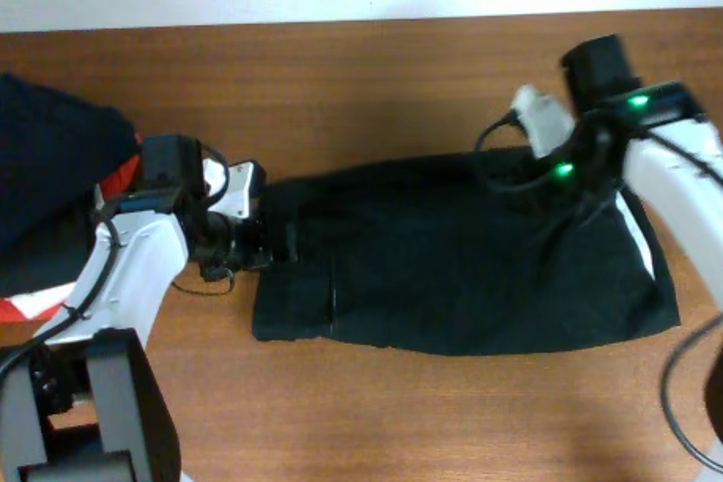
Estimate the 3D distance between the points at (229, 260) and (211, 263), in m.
0.021
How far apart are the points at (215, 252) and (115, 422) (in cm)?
31.6
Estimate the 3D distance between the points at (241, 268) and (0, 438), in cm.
36.8
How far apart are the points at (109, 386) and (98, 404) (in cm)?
1.3
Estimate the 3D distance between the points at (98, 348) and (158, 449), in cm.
7.9
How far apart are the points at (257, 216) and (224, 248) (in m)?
0.058
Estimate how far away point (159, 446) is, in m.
0.481
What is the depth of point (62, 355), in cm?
47.5
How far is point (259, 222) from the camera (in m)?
0.802
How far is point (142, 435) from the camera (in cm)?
45.8
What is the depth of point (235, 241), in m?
0.779
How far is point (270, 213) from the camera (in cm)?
80.9
